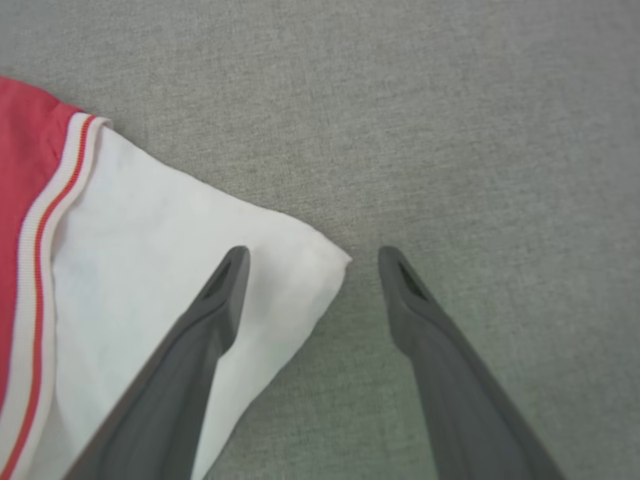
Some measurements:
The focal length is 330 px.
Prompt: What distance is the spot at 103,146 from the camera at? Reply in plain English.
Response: Roughly 136 millimeters from the viewpoint.

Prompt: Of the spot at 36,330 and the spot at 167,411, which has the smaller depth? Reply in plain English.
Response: the spot at 167,411

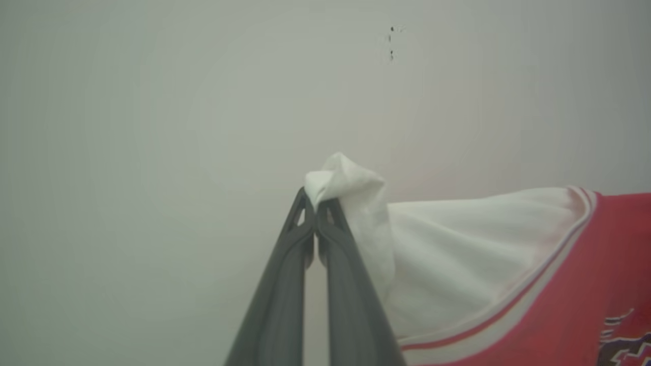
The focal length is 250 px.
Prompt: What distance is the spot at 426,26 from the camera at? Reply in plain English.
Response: Roughly 307 millimeters from the viewpoint.

